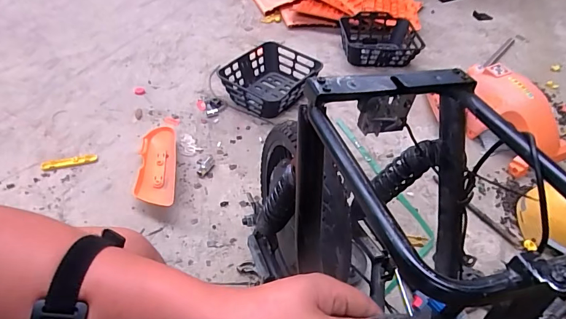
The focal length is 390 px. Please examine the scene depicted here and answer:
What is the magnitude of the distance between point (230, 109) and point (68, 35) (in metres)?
0.806

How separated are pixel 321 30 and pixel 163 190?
3.625 ft

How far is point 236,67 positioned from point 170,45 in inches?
14.69

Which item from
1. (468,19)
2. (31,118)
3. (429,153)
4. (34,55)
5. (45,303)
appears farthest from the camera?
(468,19)

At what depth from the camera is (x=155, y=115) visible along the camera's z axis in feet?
4.159

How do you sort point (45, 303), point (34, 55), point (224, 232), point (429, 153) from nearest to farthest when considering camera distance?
point (45, 303) < point (429, 153) < point (224, 232) < point (34, 55)

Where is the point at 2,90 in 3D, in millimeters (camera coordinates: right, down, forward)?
(-947, -234, 1302)

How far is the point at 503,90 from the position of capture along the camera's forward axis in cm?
122.9

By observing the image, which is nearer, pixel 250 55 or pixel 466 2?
pixel 250 55

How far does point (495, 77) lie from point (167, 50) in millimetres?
1190

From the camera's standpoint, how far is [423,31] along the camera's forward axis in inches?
72.38

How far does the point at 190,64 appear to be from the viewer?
4.902ft

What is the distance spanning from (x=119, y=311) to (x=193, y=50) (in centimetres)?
140.6

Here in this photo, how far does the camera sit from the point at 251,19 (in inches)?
70.53

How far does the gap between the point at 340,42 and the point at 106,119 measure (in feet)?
3.251

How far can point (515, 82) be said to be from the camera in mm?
1217

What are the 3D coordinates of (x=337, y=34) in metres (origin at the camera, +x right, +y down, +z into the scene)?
(0.247, -0.569, 1.770)

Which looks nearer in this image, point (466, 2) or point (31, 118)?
point (31, 118)

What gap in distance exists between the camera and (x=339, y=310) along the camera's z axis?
11.28 inches

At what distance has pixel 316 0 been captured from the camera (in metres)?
1.888

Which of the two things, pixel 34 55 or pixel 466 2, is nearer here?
pixel 34 55

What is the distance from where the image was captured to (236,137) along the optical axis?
1.211 metres

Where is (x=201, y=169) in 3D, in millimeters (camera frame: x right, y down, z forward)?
(-231, 30, 1098)
